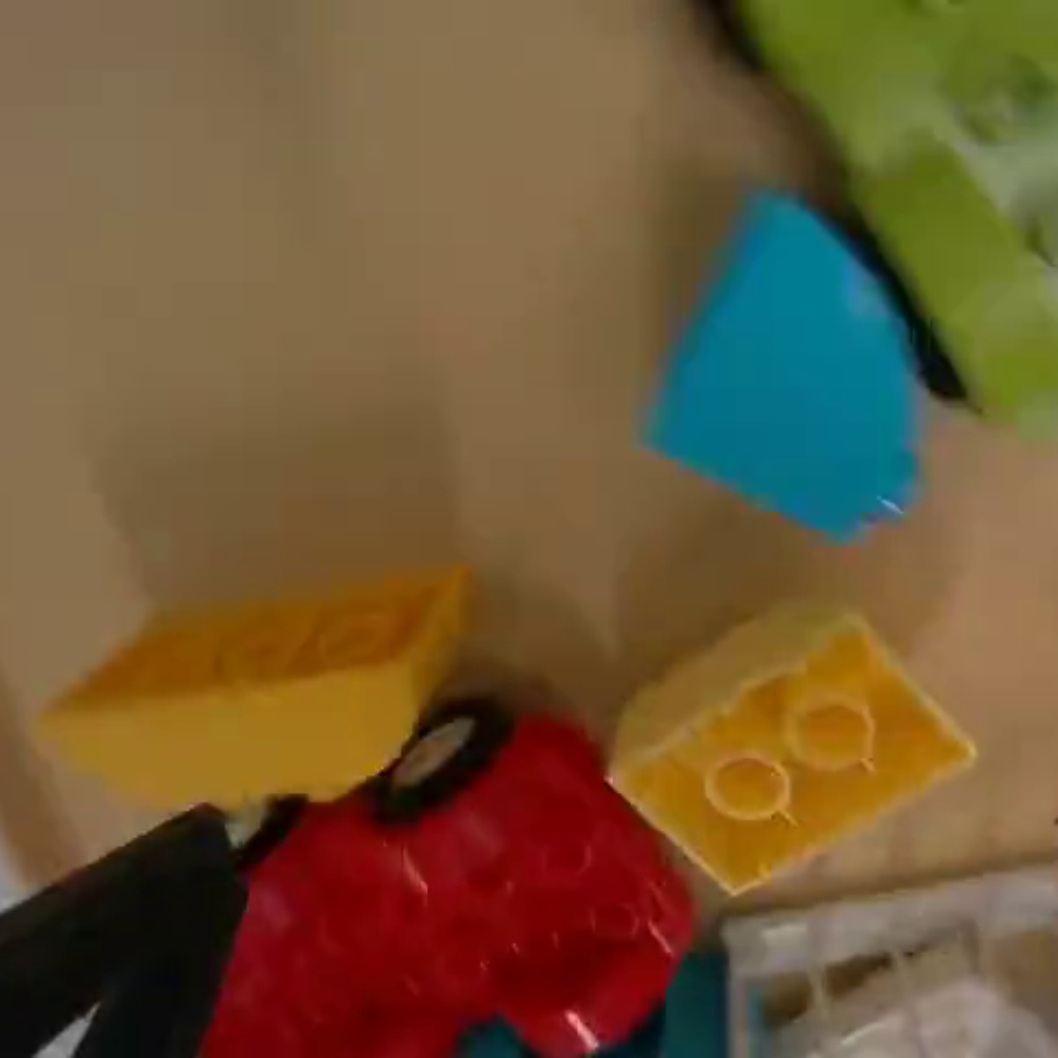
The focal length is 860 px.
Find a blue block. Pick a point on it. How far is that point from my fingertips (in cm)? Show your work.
Where the fingertips would meet: pixel (653, 850), depth ≈ 9.5 cm
Blue block: pixel (785, 402), depth ≈ 9.9 cm
Forward = object depth − fingertip depth = 9.9 − 9.5 = 0.4 cm
Right of the fingertips ≈ 1.5 cm
Down from the fingertips ≈ -5.0 cm
Straight-line distance = √(forward² + right² + down²) = √(0.4² + 1.5² + (-5.0)²) = 5.2 cm
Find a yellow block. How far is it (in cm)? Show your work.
Location: (230, 706)
Edge pixels: (51, 740), (446, 671)
Size in the image = √((446 − 51)² + (740 − 671)²) = 401 px
Actual size ≈ 6.3 cm
Distance from the camera = focal length × actual size ÷ size in the image = 860 × 6.3 ÷ 401 = 13.5 cm
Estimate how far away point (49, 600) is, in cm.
16.0
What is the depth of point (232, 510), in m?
0.148
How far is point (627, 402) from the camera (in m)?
0.133
